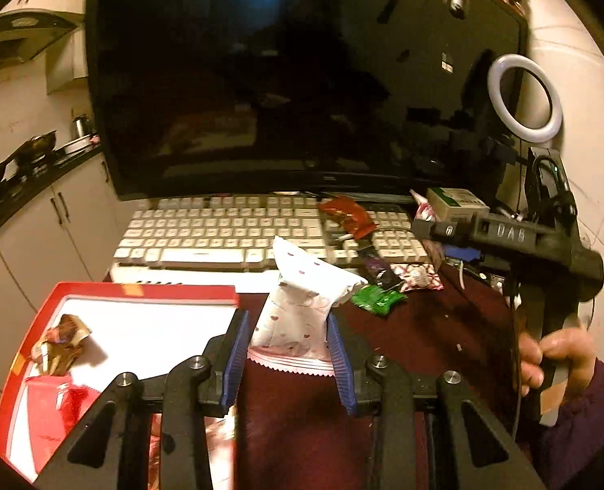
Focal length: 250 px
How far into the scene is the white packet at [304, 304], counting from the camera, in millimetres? 120mm
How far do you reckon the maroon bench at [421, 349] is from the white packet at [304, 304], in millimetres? 174mm
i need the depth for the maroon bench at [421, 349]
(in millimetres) 218mm
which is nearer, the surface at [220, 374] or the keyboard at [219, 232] the surface at [220, 374]
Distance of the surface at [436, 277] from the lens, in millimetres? 295mm
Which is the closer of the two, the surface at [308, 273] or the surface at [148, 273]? the surface at [308, 273]
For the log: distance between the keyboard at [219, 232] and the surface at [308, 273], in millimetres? 214mm
